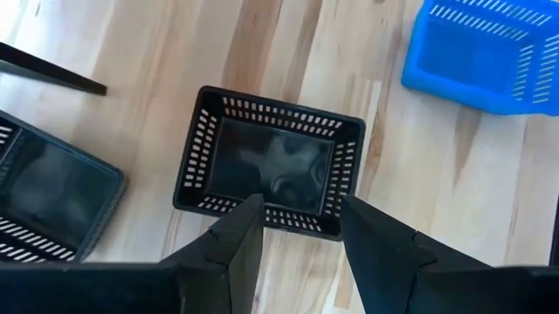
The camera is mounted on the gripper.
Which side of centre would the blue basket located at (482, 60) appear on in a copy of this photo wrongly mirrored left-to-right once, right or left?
left
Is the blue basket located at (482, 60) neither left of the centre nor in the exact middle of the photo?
yes
